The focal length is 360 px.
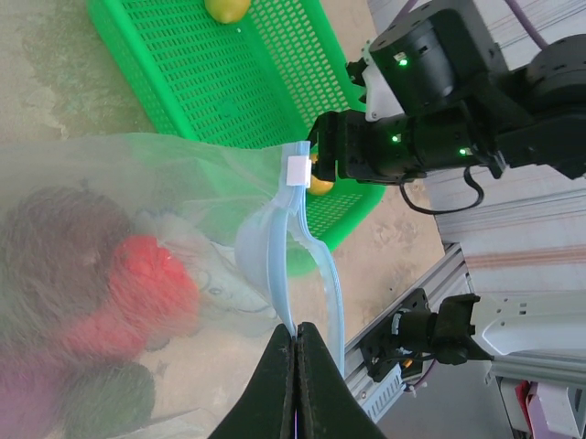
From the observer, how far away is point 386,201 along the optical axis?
0.636m

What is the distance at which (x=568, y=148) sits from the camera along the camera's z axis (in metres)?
0.220

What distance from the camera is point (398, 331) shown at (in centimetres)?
56.0

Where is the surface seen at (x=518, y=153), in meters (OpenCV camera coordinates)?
(0.156, -0.043, 0.240)

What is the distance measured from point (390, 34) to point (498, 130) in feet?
0.333

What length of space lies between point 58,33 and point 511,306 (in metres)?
0.589

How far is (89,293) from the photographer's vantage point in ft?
0.924

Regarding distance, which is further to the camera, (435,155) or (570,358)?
(570,358)

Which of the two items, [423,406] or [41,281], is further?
[423,406]

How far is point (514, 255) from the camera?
729 millimetres

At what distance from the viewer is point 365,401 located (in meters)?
0.511

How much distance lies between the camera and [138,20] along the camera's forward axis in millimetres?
375

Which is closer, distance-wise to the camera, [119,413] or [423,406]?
[119,413]

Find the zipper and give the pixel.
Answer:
(309,239)

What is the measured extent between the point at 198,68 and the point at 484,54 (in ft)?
1.003

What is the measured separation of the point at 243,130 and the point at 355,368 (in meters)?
0.367

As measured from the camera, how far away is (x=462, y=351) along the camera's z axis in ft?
1.560

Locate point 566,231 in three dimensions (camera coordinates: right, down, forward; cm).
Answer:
(51.5, 2.7, 65.6)
